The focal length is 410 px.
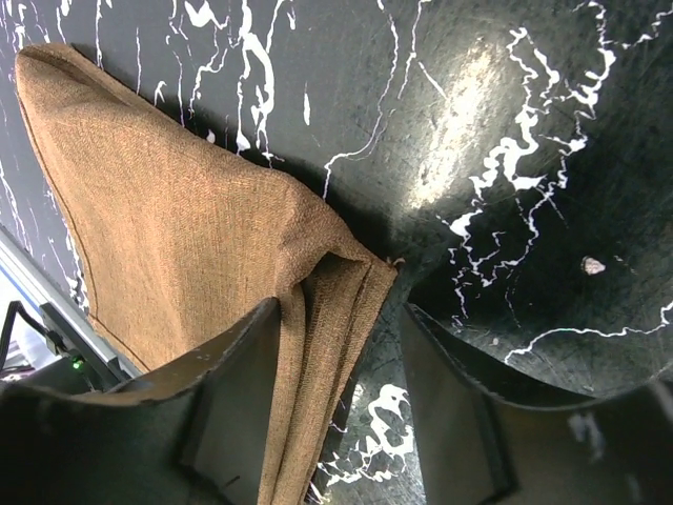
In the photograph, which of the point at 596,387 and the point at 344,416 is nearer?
the point at 596,387

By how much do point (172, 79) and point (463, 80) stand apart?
135mm

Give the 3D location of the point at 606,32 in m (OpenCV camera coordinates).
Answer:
(0.058, -0.049, 0.088)

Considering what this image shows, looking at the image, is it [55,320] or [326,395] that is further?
[55,320]

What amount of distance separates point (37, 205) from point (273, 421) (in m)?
0.32

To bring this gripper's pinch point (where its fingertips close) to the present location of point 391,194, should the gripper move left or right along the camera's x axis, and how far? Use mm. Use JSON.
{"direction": "right", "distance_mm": 19}

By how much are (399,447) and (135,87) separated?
0.704ft

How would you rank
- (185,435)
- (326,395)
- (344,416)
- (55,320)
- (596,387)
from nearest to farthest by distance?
(185,435) < (596,387) < (326,395) < (344,416) < (55,320)

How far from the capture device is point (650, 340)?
10.6cm

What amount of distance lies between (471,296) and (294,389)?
91mm

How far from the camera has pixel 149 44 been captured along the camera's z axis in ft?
0.60

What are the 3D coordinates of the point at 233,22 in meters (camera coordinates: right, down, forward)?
(-0.039, -0.086, 0.150)

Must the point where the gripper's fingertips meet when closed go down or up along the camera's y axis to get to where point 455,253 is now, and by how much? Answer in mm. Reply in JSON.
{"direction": "up", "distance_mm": 21}

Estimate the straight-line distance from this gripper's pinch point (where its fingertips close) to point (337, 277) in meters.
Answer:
0.01

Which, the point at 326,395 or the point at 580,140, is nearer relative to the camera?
the point at 580,140

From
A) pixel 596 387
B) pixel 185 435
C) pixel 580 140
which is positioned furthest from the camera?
pixel 596 387

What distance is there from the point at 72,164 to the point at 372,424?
21.2 centimetres

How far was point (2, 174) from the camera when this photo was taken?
39.2cm

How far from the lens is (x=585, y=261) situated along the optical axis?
0.11 metres

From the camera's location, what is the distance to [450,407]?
0.08 metres

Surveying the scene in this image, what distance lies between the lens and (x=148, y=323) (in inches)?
11.74

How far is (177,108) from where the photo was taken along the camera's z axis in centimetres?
18.9

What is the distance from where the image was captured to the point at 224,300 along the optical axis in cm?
21.0

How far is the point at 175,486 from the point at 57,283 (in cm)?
44.4

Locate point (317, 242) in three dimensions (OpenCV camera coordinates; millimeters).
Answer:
(-8, -5, 141)

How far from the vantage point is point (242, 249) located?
0.597 ft

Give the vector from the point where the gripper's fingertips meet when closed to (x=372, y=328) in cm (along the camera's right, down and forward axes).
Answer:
(1.5, 1.0, 1.8)
